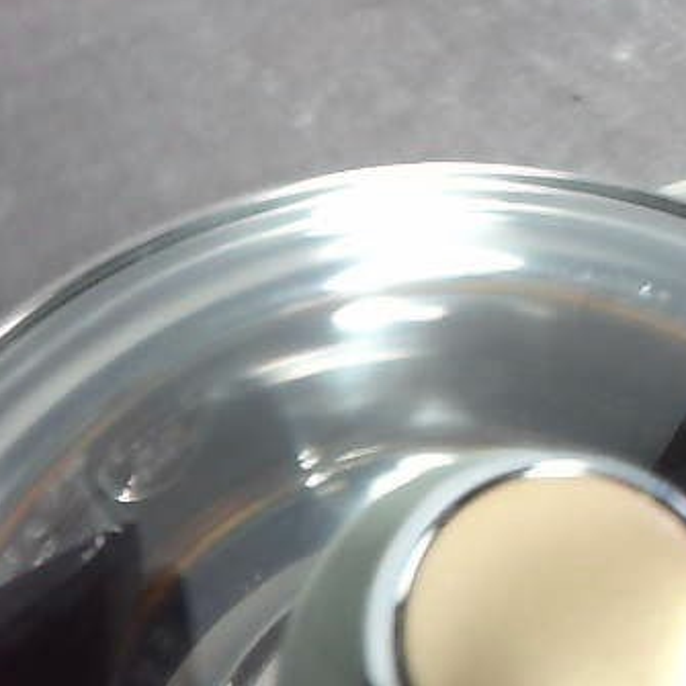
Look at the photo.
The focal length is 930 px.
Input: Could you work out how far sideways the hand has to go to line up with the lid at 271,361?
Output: Left by 4.0 centimeters.
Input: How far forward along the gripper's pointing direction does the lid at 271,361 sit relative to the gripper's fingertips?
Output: 7.0 centimeters.
